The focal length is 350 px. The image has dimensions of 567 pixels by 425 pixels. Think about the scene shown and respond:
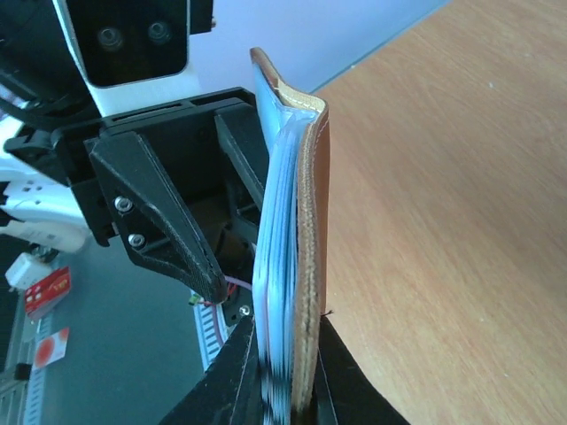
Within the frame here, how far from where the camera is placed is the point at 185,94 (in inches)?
6.59

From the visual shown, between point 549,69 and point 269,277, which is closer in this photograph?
point 269,277

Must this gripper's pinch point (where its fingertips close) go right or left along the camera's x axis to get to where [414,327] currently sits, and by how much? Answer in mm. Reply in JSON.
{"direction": "right", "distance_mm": 144}

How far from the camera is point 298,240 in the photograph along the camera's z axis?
0.068 metres

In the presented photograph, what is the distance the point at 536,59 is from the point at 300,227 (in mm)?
548

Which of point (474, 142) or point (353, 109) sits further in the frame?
point (353, 109)

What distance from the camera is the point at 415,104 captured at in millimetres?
513

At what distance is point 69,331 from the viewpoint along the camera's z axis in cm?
63.9

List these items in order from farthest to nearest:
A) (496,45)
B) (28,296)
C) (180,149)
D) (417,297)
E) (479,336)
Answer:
(28,296) → (496,45) → (417,297) → (479,336) → (180,149)

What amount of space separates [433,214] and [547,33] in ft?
0.993

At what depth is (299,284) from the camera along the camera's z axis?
0.065m

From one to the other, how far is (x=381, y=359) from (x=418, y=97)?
37.1 centimetres

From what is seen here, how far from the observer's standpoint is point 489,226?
0.387 metres

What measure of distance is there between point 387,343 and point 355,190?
8.12 inches

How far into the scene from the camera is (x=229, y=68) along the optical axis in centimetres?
63.3

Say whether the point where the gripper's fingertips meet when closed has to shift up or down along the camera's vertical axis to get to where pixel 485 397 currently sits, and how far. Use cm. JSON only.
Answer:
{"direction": "down", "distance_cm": 14.0}

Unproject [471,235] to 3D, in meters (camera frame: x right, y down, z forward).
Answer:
(0.215, 0.029, 0.391)

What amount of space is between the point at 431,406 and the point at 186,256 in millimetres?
332

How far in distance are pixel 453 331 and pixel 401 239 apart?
118 mm

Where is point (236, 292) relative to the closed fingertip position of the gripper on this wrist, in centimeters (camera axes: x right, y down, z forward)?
(-6.2, 8.2, 39.3)

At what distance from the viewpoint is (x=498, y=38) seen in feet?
1.636

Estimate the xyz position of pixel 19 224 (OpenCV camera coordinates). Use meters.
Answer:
(-0.475, 0.026, 0.625)

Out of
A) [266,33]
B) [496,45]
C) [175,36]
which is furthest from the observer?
[266,33]

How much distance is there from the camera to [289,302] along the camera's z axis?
66 mm

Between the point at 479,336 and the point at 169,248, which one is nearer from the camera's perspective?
the point at 169,248

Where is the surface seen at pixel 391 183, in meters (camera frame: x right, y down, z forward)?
(0.149, -0.036, 0.471)

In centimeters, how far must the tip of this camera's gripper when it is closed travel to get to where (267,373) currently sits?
2.5
